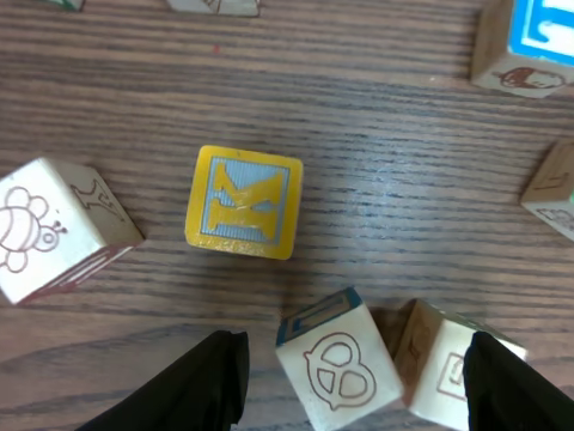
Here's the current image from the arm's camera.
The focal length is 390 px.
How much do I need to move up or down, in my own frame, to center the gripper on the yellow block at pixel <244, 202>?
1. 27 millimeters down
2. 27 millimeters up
2
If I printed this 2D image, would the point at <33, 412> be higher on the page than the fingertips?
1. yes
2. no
2
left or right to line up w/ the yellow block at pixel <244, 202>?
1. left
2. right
1
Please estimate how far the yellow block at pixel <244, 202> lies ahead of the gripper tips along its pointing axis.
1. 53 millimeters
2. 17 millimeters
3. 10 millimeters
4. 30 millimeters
4
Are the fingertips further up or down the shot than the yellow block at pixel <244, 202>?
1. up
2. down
2
